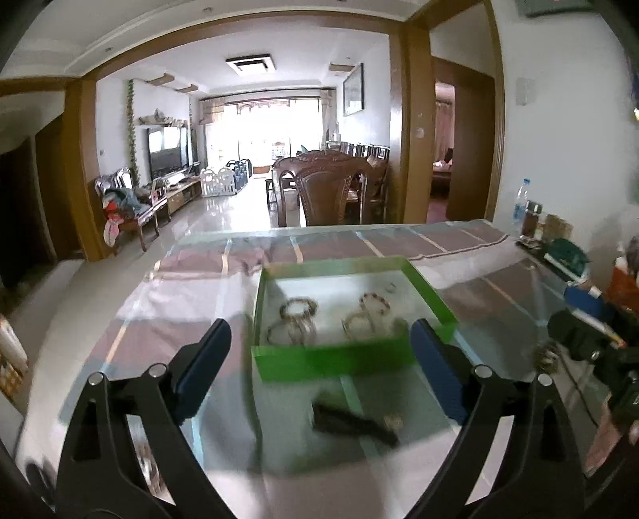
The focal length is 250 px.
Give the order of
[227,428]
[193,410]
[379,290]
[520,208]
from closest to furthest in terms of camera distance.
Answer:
1. [193,410]
2. [227,428]
3. [379,290]
4. [520,208]

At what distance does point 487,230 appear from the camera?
2.492 ft

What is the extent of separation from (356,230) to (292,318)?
43.7cm

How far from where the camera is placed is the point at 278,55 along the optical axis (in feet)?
9.72

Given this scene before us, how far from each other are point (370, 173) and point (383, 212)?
5.845 feet

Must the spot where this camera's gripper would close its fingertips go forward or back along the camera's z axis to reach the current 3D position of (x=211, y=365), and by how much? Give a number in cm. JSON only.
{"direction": "back", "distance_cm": 4.7}

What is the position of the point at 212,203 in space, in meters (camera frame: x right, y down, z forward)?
(-1.911, -0.884, 4.029)

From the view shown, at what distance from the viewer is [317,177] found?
3.396ft

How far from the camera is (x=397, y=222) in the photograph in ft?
7.87

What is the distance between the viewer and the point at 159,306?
42.2 cm

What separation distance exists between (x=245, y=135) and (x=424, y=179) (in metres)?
4.58

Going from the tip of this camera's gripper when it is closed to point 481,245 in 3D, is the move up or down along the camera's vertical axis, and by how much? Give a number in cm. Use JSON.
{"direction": "up", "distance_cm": 5.8}

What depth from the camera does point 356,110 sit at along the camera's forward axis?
3.64 metres

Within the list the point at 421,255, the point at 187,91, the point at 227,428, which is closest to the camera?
the point at 227,428

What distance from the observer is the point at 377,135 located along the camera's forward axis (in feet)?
9.62

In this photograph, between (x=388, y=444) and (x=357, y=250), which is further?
(x=357, y=250)

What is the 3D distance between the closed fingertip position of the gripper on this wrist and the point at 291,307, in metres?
0.32

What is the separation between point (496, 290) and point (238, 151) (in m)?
5.93

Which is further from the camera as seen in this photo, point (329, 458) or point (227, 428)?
point (227, 428)

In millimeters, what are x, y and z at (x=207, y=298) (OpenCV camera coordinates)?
(-228, 92, 457)

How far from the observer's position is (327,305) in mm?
443

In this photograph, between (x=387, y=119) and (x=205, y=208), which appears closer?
(x=387, y=119)

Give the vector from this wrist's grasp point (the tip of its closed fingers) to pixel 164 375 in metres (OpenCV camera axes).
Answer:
(-0.051, 0.006, -0.068)

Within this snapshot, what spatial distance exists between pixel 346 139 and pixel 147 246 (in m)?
4.05

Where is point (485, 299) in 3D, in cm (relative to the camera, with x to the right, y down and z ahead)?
(35.4, 10.0, 43.3)

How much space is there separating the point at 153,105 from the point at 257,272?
14.641ft

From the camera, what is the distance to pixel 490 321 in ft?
1.22
